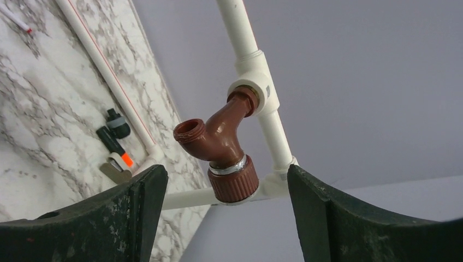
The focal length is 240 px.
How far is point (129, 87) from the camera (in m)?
0.60
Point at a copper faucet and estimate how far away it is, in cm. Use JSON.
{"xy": [208, 139], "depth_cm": 15.2}
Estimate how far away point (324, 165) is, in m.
0.70
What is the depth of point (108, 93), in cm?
53.8
